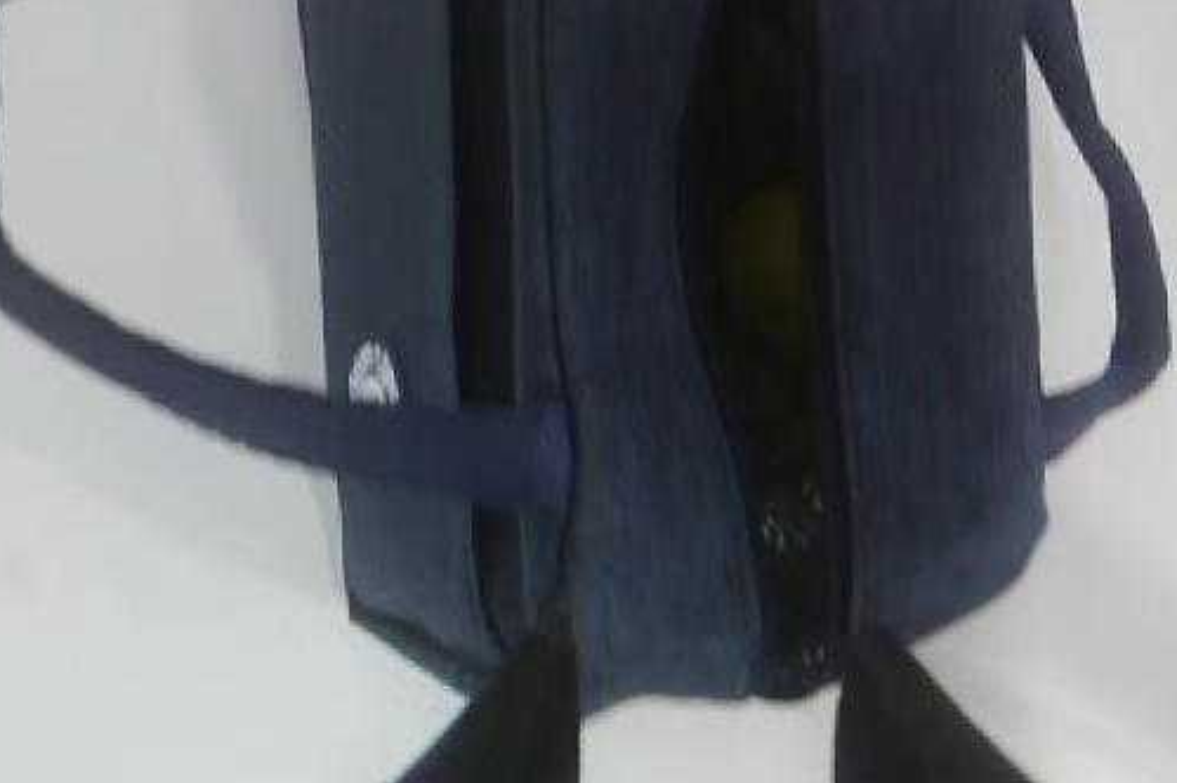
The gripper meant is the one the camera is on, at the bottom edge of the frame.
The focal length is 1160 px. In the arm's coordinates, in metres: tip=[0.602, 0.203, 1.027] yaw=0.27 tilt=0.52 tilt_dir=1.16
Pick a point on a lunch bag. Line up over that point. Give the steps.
Lunch bag: pixel (645, 234)
Where the gripper would land: (479, 584)
Gap right in the picture ~ 0.022 m
Gap up in the picture ~ 0.071 m
Picture right, in the arm's axes = (cos(yaw), sin(yaw)) = (cos(0.27), sin(0.27)) = (0.964, 0.267)
Picture up, in the arm's axes = (-sin(yaw), cos(yaw)) = (-0.267, 0.964)
Move = gap right * picture right + gap up * picture up = 0.022 * (0.964, 0.267) + 0.071 * (-0.267, 0.964) = (0.002, 0.074) m
New position = tip + move = (0.602, 0.203) + (0.002, 0.074) = (0.604, 0.277) m
Distance to move = sqrt(0.002**2 + 0.074**2) = 0.074 m
Lined up before moving (within 0.02 m)? 0.074 >= 0.02, so no
